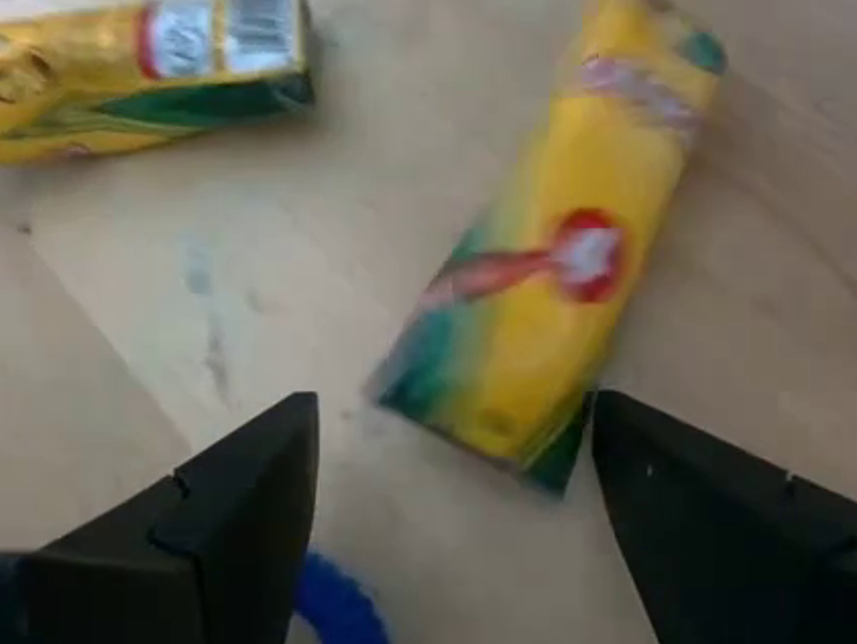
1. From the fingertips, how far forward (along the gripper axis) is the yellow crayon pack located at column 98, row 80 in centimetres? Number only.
5.2
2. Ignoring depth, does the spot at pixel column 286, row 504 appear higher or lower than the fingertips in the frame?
lower
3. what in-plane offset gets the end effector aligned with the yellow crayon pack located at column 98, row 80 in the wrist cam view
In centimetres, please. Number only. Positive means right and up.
-7.3, 5.1
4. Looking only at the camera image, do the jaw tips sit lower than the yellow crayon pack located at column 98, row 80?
yes
